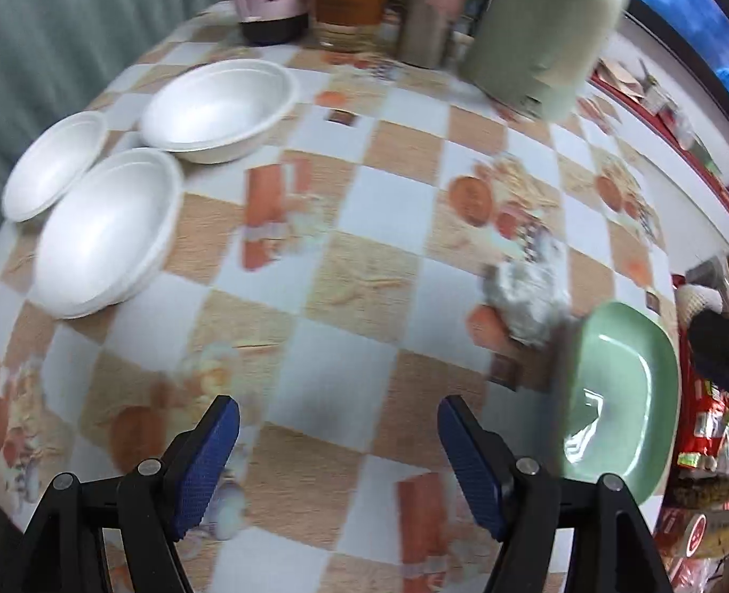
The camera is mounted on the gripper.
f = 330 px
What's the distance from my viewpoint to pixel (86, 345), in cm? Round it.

It's roughly 17 cm from the lens.

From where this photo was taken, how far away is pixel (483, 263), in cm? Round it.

It's 23 cm away.

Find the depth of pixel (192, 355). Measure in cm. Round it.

Roughly 18 cm from the viewpoint.

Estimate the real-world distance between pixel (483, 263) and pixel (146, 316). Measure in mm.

Best guess: 237 mm.

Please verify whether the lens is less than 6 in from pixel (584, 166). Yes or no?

No

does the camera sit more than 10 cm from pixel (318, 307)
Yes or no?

Yes

